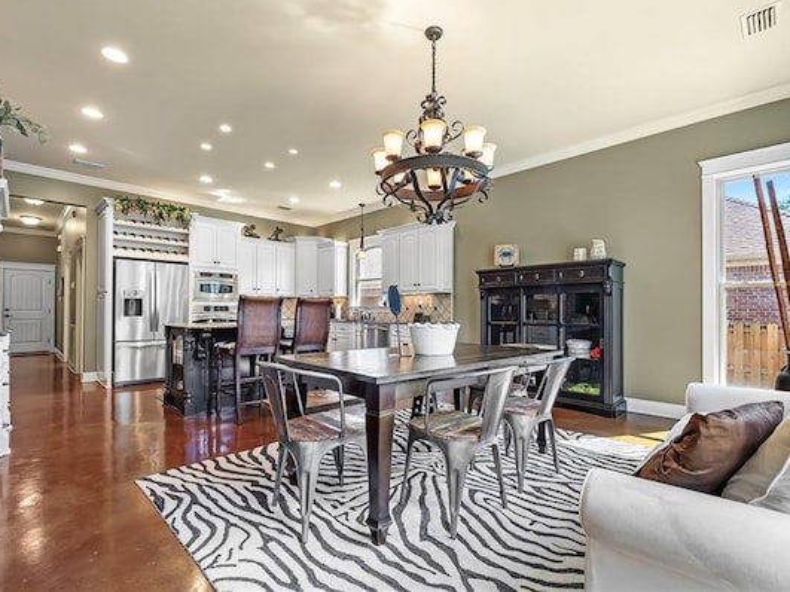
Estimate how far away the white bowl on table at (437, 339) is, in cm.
298.4
